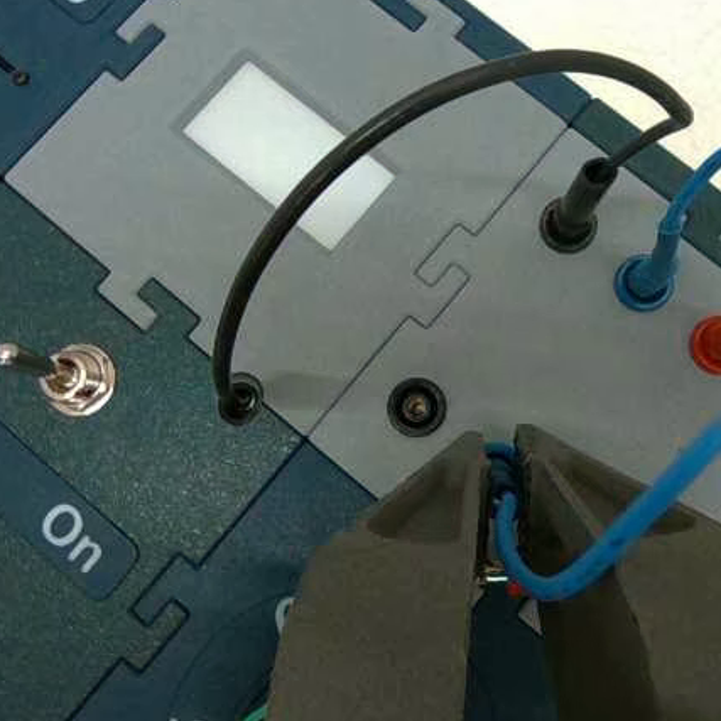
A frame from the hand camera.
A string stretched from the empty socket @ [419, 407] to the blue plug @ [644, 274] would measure 6 cm.
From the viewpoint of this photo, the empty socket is 17 cm away.
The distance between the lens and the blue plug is 16 cm.
